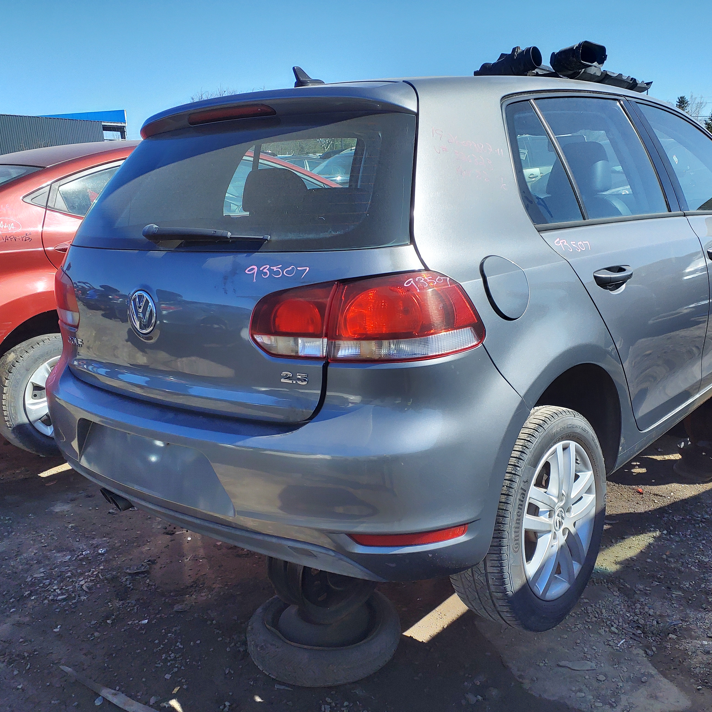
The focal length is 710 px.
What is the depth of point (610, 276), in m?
1.90
